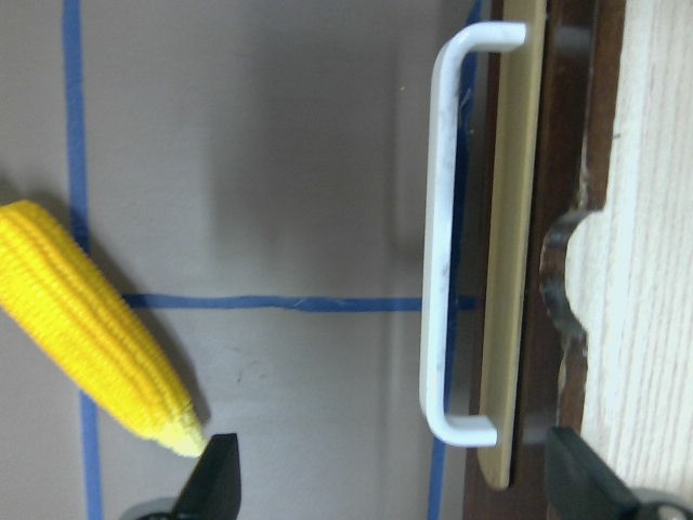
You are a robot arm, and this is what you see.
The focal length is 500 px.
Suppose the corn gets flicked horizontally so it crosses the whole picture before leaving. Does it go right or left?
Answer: right
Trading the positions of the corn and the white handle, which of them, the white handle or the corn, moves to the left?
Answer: the white handle
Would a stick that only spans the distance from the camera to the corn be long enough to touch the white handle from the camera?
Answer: yes
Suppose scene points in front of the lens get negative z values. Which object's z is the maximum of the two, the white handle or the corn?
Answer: the white handle
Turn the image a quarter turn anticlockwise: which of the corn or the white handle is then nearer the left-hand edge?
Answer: the white handle
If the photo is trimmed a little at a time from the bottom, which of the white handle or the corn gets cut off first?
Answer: the corn
